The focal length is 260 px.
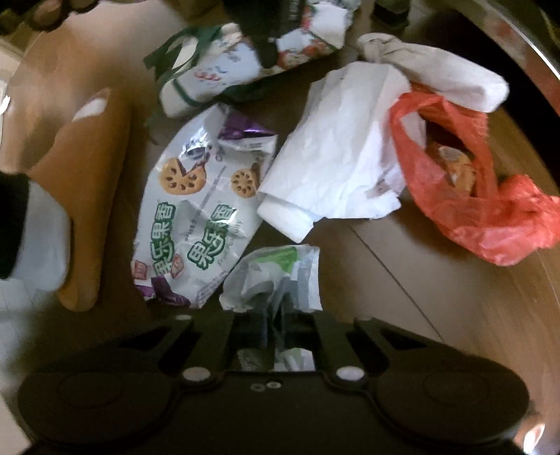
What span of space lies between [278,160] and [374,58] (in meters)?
0.146

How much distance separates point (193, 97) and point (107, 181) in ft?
0.397

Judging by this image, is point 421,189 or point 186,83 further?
point 186,83

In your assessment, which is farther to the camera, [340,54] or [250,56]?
[340,54]

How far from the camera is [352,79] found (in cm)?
17.4

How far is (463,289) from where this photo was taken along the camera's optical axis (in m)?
0.195

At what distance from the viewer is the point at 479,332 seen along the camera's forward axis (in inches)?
7.45

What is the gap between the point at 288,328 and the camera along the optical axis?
9.4 centimetres

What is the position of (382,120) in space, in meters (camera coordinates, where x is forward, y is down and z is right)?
(0.165, -0.085, 0.079)

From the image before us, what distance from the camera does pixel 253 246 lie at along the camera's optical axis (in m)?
0.228

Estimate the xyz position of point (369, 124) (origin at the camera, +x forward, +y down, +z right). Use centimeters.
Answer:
(16.8, -8.2, 7.0)

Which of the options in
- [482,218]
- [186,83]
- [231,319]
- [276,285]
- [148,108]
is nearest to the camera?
[231,319]

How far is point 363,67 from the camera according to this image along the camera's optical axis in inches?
6.69

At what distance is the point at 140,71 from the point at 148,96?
55mm

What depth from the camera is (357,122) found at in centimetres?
17.1

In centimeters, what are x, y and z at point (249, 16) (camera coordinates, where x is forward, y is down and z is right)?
(13.2, -15.2, -1.7)

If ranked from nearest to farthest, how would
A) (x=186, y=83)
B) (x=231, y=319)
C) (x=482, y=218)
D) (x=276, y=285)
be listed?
(x=231, y=319)
(x=276, y=285)
(x=482, y=218)
(x=186, y=83)

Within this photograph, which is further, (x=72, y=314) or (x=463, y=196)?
(x=72, y=314)

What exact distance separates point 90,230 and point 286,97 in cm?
23.3

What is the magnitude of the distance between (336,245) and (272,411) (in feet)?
0.598

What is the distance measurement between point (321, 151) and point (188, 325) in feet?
0.490

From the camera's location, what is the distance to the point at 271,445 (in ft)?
0.117

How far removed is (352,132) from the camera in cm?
17.3
